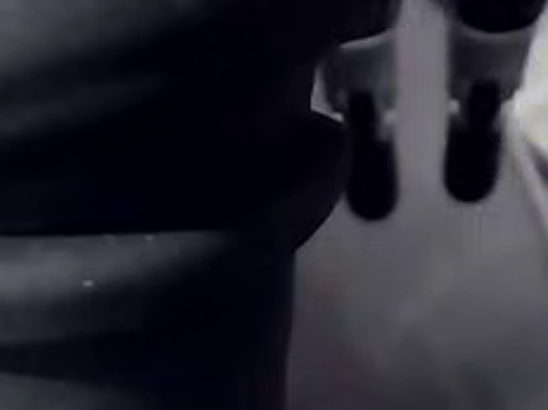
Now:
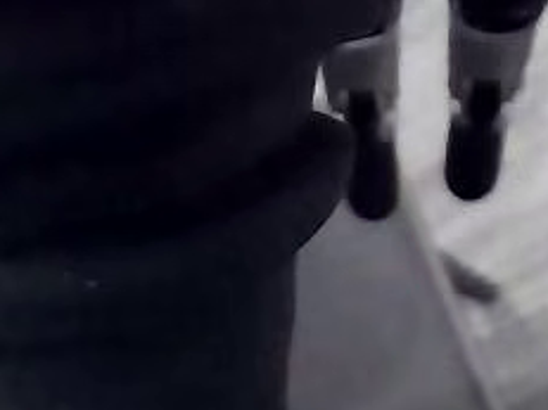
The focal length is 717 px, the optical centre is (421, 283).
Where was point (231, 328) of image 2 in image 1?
on the gripper
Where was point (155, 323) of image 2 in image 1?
on the gripper
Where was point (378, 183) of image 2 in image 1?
on the gripper
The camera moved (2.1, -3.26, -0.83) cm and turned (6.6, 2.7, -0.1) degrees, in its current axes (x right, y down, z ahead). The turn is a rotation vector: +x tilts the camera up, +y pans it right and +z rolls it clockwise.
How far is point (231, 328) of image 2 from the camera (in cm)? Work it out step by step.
Same point in image 1: it moves with the camera, so can't triangulate
Estimated depth ≈ 6.6 cm
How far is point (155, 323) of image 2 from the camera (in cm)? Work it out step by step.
Same point in image 1: it moves with the camera, so can't triangulate
Estimated depth ≈ 6.1 cm
